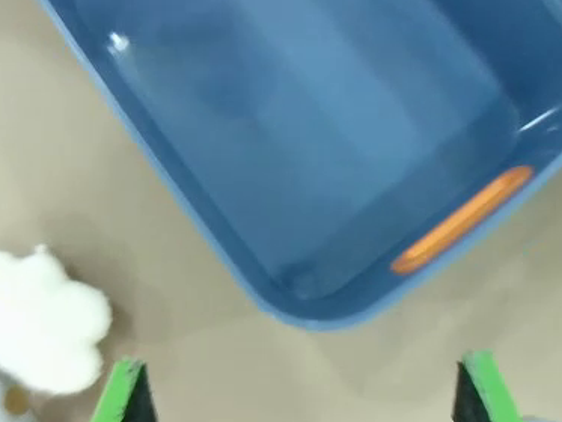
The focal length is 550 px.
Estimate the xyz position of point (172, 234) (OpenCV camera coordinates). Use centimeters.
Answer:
(-6.4, 1.4, 31.6)

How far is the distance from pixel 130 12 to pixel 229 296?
189 millimetres

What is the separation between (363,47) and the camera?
1.058 ft

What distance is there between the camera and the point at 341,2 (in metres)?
0.326

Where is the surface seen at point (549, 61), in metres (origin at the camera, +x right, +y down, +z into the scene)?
(0.142, -0.081, 0.260)

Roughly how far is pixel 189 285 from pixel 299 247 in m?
0.068

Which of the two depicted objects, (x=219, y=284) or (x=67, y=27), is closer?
(x=67, y=27)

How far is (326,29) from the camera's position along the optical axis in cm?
32.4

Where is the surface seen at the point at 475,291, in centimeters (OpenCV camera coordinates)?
(11.7, 4.8, 31.2)

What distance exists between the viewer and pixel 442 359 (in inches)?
12.14

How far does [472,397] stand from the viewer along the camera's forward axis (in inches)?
4.80

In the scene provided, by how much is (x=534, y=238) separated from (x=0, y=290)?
1.043 feet

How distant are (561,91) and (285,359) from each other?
216 mm

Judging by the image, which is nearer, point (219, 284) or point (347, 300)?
point (347, 300)

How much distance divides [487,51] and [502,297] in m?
0.151

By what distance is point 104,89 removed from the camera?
0.226 metres

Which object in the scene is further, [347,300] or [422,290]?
[422,290]

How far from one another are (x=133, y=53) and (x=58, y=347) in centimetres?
18.0

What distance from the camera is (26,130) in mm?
323

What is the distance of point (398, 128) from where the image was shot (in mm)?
316

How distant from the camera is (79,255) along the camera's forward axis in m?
0.315
